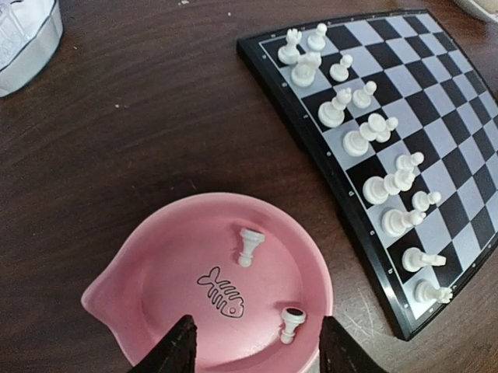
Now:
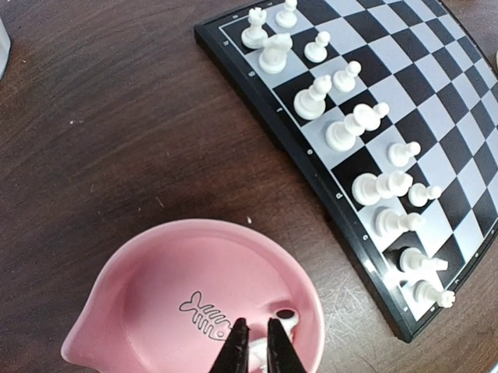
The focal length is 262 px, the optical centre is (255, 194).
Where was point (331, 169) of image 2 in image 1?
[345, 170]
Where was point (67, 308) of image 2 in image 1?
[83, 274]
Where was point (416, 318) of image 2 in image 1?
[416, 317]
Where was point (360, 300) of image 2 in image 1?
[364, 295]
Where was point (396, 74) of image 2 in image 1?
[407, 98]
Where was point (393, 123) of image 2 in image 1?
[401, 139]
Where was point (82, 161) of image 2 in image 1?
[123, 140]
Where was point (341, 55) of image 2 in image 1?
[360, 77]
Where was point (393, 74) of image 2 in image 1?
[404, 97]
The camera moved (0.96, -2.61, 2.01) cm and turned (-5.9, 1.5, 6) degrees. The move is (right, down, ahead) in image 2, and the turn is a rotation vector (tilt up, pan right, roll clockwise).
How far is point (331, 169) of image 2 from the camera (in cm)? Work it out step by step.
Match in image 1: (345, 170)
Lens distortion: small
With the camera's turn undone = (345, 170) rotated by (5.9, -1.5, -6) degrees = (334, 134)
Shift in y = 134 − 169 = -35 px
Pixels from centre = 134 − 194 = -60 px
Depth = (focal length × move down − pixels from centre × move ahead) ÷ shift = (262 × (-2.61) − (-60) × 2.01) ÷ (-35) = (-683.82 − (-120.6)) ÷ (-35) = -563.22 ÷ (-35) = 16.1 cm
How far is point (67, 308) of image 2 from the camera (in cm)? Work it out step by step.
Match in image 1: (83, 274)
Lens distortion: too large to triangulate
Depth ≈ 14.4 cm
